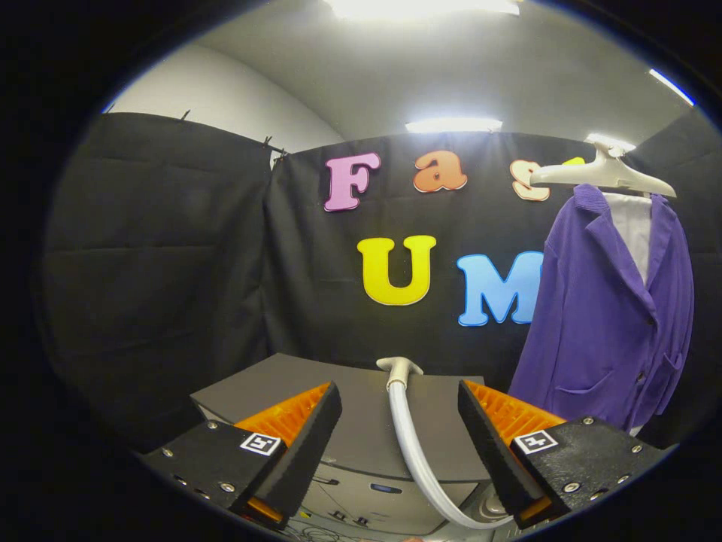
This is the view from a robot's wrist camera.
> I'm trying to tell which is farther from the camera, the point at 257,446 or the grey cabinet near 360,422.
the grey cabinet near 360,422
> Who's farther from the camera here, the point at 550,120 or the point at 512,275?
the point at 550,120
> Who's farther from the camera here, the point at 241,209 or the point at 456,443?
the point at 241,209
